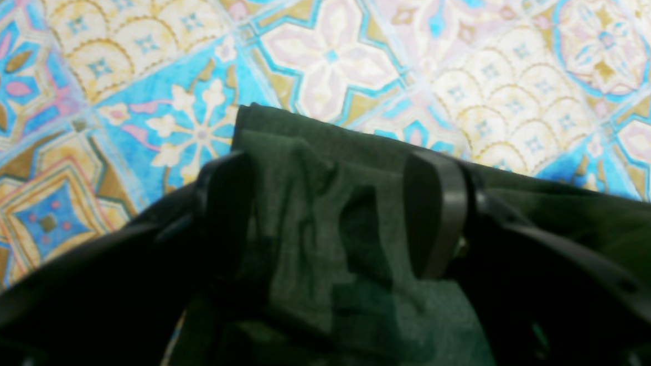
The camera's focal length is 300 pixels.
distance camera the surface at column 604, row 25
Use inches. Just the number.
8.2
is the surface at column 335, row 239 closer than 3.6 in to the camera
no
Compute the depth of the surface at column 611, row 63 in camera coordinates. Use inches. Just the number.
8.1
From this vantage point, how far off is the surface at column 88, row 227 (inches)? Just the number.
6.4
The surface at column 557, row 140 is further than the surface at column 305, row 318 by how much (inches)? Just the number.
1.4
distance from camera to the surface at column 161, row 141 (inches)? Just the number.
6.8
